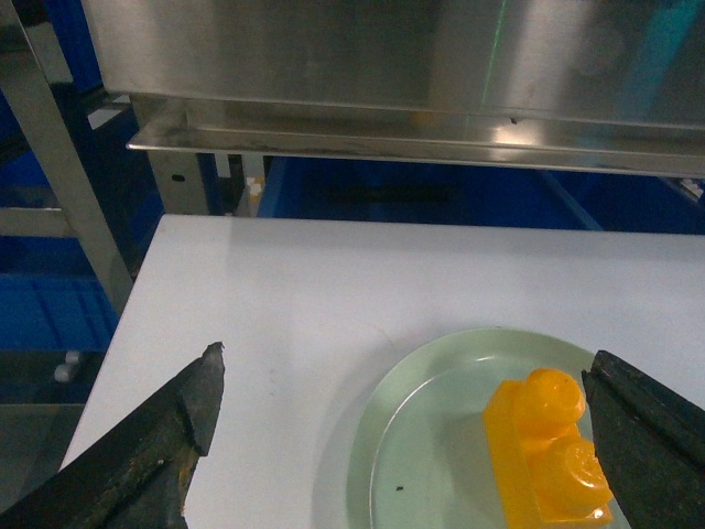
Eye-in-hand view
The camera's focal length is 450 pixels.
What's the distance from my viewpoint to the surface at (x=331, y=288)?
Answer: 29.6 centimetres
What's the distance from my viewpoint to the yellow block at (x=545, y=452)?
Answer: 17.8 centimetres
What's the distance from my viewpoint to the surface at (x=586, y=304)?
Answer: 31.0 centimetres
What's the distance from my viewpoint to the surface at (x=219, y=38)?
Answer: 21.7 centimetres
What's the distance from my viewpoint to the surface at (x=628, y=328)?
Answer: 29.8 centimetres
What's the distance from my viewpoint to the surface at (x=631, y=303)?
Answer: 31.5 centimetres
